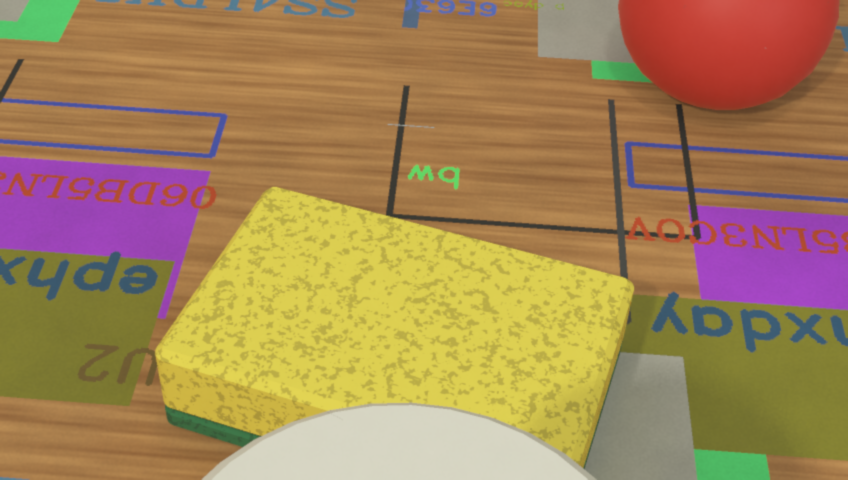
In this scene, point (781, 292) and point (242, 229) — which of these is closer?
point (242, 229)

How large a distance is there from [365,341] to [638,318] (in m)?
0.087

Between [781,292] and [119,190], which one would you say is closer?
[781,292]

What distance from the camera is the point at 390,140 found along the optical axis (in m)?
0.388

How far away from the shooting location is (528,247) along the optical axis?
1.161 ft

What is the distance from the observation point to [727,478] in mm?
296

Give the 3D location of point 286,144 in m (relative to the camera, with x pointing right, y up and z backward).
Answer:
(-0.044, 0.030, -0.385)

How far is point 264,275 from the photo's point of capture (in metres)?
0.303

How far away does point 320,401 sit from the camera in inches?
10.85

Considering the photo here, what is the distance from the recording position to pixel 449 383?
280 millimetres

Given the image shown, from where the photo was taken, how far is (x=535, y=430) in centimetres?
27.1

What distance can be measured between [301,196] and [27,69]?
14.0 centimetres

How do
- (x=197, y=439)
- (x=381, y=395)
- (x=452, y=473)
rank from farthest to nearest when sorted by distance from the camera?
(x=197, y=439) → (x=381, y=395) → (x=452, y=473)

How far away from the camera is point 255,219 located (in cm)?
31.8

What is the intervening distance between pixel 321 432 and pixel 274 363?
14.5cm

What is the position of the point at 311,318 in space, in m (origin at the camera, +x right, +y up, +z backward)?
(-0.027, -0.019, -0.293)

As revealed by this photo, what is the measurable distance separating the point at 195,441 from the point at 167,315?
44 millimetres

